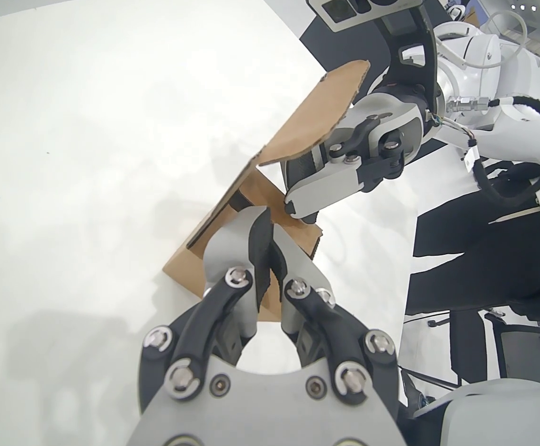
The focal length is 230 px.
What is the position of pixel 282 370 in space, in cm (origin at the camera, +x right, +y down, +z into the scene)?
(1.2, 14.4, 21.5)

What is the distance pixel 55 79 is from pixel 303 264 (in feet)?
0.882

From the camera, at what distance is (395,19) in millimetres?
148

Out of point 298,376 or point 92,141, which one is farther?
point 92,141

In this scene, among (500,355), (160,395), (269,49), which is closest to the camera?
(160,395)

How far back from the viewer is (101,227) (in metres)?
0.175

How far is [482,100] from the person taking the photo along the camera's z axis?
0.167 meters

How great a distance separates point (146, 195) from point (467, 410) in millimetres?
511

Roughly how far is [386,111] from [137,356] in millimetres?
257

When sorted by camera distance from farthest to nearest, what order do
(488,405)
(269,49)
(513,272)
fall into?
(513,272) → (269,49) → (488,405)

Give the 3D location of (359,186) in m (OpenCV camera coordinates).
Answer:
(0.058, -0.023, 0.147)

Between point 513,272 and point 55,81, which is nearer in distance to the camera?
point 55,81

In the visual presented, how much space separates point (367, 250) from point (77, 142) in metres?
0.378

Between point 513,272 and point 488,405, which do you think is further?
point 513,272

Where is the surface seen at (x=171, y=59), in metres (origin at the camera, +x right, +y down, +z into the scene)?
(-0.119, -0.197, 0.266)

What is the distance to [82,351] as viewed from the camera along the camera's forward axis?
0.469ft

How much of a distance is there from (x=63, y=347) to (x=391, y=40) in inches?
12.64

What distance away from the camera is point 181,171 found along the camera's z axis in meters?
0.229

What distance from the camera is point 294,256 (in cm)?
10.5

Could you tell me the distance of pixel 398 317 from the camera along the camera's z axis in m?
0.346

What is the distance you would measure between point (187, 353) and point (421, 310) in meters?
0.965

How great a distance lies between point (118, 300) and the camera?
165 millimetres

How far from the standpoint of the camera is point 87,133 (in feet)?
0.624
